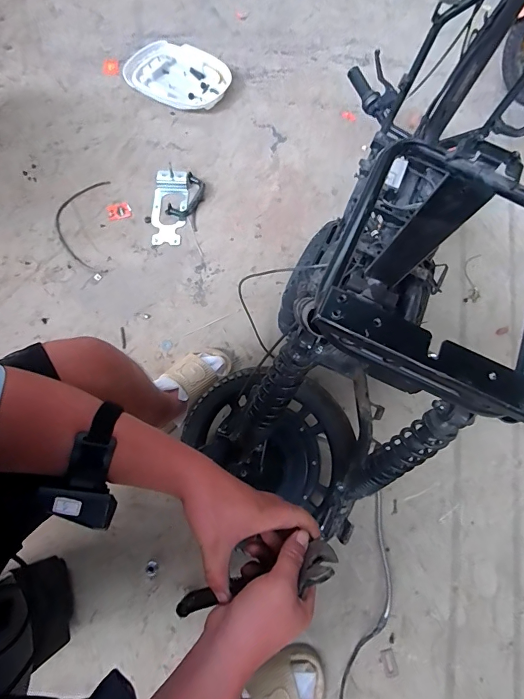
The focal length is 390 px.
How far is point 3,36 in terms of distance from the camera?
1.39 m

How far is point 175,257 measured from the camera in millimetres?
1104

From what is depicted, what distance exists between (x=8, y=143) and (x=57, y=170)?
0.621 ft

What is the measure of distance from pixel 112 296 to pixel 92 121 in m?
0.67

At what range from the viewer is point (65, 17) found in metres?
1.47

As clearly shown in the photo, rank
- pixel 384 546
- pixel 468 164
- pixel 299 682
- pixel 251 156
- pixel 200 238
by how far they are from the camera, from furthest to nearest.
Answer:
pixel 251 156
pixel 200 238
pixel 384 546
pixel 299 682
pixel 468 164

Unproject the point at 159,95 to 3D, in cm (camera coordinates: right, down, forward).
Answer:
(-34.9, -86.6, 131.5)

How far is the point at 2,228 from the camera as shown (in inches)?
43.24

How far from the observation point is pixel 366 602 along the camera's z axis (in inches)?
31.76

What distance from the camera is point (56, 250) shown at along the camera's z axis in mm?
1094

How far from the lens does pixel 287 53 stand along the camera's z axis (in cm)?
143.2

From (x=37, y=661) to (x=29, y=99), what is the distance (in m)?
1.56

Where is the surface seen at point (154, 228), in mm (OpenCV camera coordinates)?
(-316, -357, 1135)

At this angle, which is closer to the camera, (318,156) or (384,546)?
(384,546)

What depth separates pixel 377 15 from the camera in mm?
1546

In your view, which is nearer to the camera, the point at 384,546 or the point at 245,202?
the point at 384,546

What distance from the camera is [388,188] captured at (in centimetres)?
83.4

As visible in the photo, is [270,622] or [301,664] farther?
[301,664]

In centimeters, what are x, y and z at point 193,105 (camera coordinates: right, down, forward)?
(-23.3, -82.6, 131.0)

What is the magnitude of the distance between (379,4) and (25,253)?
5.506 ft

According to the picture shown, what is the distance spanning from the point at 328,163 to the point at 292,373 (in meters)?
1.01

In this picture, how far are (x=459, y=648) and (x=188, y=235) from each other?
3.874 feet

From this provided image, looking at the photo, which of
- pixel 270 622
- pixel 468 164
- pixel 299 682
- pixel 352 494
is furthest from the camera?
pixel 299 682
